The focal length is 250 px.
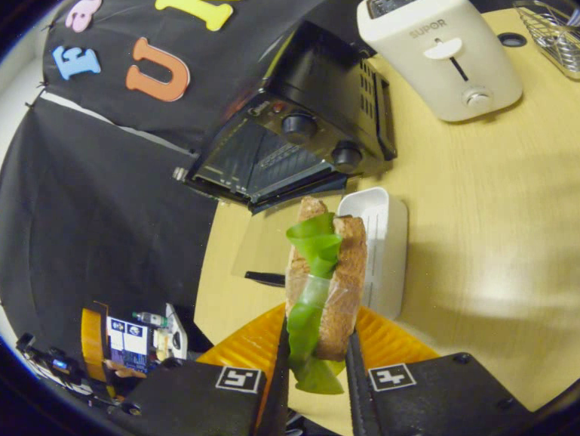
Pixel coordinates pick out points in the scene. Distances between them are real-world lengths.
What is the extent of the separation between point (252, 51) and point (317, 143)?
537 mm

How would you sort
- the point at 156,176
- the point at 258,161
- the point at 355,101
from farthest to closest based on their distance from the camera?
the point at 156,176
the point at 258,161
the point at 355,101

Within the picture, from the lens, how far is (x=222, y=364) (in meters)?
0.077

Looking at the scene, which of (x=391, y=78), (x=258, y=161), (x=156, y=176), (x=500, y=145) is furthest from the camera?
(x=156, y=176)

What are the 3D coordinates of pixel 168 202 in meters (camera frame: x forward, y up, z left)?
(1.169, 0.088, 0.641)

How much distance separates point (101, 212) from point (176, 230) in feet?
1.660

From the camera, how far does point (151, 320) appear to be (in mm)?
988

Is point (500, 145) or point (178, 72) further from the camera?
point (178, 72)

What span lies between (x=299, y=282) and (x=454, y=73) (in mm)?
237

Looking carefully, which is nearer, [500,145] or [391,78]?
[500,145]

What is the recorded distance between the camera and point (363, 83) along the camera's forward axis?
0.269m

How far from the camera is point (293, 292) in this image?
111 mm

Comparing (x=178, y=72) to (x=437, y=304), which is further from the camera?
(x=178, y=72)

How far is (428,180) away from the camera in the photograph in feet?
0.777

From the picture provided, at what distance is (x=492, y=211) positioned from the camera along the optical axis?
16.4cm

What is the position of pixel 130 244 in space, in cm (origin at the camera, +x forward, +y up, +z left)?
(116.0, -17.8, 91.0)

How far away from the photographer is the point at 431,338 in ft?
0.560

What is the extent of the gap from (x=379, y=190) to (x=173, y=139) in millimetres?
1023

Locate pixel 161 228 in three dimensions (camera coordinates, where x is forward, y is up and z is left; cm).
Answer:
(125.6, -7.4, 73.4)

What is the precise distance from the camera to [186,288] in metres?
1.272

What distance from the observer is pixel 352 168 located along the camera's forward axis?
0.258 metres

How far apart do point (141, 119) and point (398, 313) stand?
3.824 ft

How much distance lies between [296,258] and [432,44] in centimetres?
21.8
